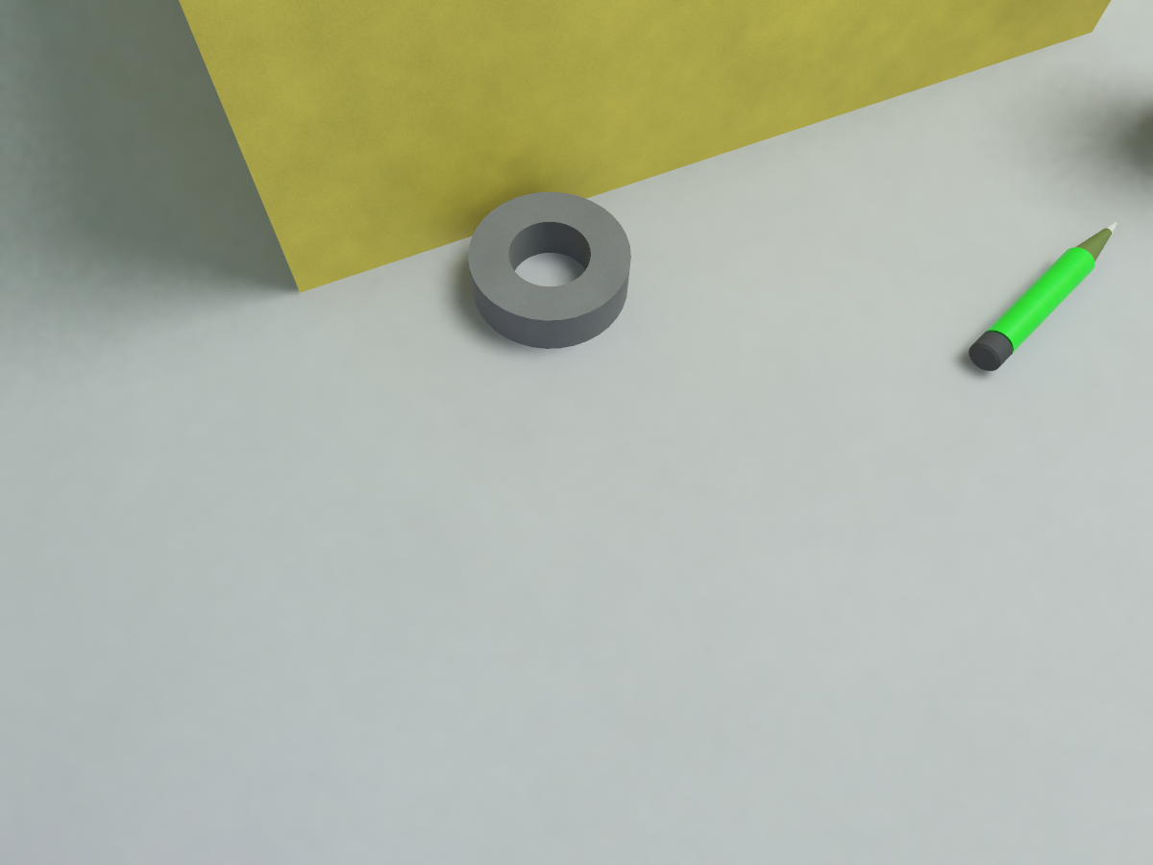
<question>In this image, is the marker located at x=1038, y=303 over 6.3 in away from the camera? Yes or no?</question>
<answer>yes</answer>
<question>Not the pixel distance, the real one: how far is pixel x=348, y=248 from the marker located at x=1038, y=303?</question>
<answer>approx. 10.6 in</answer>
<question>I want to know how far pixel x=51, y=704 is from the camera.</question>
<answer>approx. 11.4 in</answer>
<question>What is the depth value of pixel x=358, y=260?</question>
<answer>approx. 14.4 in</answer>
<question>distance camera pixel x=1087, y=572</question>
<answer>approx. 12.4 in</answer>
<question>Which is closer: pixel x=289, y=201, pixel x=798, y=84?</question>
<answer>pixel x=289, y=201</answer>
